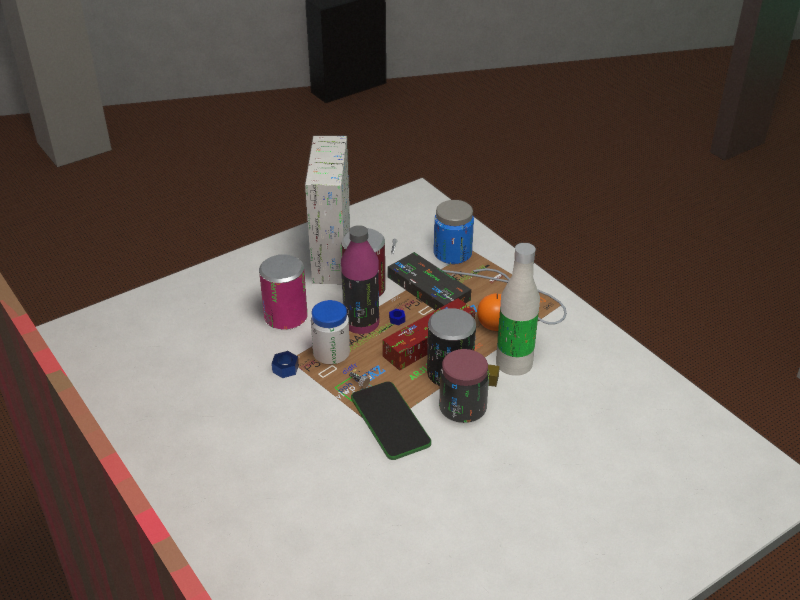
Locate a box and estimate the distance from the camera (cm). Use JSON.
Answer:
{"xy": [427, 281], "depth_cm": 178.9}

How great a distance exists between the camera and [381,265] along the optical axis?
1.75m

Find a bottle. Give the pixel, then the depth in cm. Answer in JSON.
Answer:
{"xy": [518, 315], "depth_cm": 156.5}

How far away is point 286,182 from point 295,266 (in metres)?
2.06

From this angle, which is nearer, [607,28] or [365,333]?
[365,333]

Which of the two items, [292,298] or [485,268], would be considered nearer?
[292,298]

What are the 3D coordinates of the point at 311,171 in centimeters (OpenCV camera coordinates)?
(-14.9, -21.6, 172.3)

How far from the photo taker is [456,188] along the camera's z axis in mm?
3663

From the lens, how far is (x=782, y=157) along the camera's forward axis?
12.542 feet

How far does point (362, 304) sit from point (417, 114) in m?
2.51

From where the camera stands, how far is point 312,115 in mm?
4067

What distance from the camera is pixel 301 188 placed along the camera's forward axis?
3.66 meters

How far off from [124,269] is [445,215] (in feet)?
5.82

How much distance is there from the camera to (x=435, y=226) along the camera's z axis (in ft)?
6.03

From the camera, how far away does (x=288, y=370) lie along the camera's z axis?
64.31 inches

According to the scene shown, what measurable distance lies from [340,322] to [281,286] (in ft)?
0.41

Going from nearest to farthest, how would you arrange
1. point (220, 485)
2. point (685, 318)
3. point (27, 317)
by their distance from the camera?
point (27, 317), point (220, 485), point (685, 318)

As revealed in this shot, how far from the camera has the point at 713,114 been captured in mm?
4072

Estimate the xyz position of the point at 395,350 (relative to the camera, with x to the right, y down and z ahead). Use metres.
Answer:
(-0.007, 0.080, 1.635)
